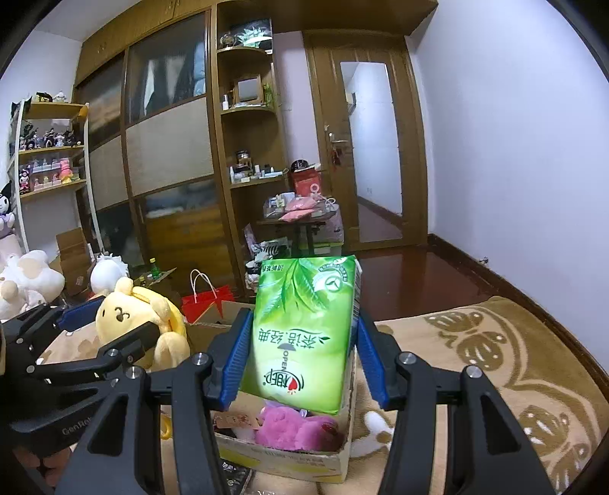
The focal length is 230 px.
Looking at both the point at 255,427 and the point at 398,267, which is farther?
the point at 398,267

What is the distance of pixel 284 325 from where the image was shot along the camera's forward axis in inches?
4.06

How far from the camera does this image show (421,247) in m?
1.976

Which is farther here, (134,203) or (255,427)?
(134,203)

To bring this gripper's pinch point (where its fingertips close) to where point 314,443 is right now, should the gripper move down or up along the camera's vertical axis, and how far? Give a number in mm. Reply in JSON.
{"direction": "down", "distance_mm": 144}

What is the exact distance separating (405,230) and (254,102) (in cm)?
158.3

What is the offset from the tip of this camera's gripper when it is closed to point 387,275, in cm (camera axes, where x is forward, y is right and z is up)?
(145.3, 59.1, -12.1)

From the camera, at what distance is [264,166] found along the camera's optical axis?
142.2cm

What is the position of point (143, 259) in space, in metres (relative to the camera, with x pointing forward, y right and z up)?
(1.382, -1.128, -0.045)

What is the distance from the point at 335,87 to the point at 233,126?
3.059 feet

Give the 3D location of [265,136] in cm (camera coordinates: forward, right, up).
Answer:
(135.6, -24.1, 74.2)

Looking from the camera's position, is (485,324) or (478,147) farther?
(478,147)

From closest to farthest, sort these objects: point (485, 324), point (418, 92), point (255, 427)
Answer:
point (255, 427) < point (485, 324) < point (418, 92)

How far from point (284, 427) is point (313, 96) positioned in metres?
1.971

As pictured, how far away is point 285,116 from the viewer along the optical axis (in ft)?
5.314

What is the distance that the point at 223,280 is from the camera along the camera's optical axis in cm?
146.3

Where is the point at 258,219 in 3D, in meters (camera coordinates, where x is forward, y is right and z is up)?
(1.505, -0.293, 0.221)

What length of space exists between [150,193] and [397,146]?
6.221ft

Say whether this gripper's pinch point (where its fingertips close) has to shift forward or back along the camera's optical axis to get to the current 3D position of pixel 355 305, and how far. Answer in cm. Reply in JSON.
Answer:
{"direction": "back", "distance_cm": 2.6}

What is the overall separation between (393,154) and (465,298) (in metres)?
1.268

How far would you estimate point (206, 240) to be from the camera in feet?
4.596

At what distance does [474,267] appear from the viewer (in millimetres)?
1322

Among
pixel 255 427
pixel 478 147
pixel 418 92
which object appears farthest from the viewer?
pixel 418 92

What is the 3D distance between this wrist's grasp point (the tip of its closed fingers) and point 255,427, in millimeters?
189

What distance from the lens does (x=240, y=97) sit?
1.231 metres

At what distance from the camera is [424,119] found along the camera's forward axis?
5.247 ft

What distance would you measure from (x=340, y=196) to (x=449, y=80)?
1.312 metres
